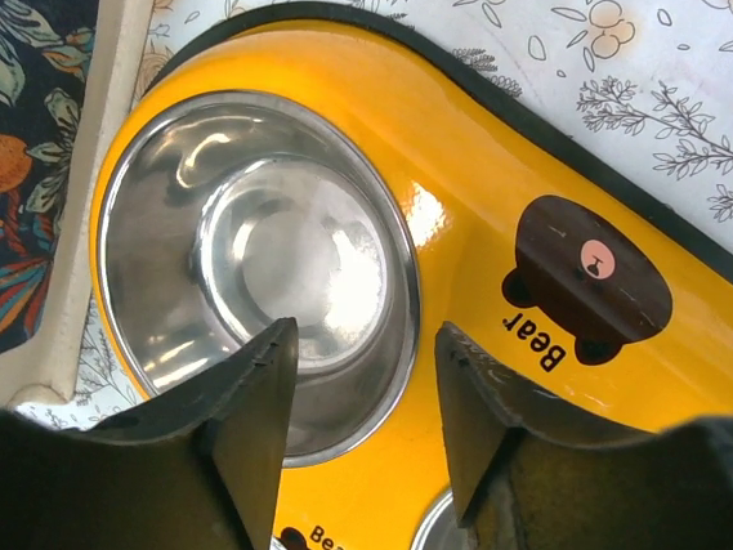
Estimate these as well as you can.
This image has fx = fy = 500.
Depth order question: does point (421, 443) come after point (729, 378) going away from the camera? yep
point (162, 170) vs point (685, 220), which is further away point (162, 170)
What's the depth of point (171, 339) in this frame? around 8.3 inches
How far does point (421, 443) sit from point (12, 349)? around 8.5 inches
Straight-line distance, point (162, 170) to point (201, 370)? around 3.3 inches
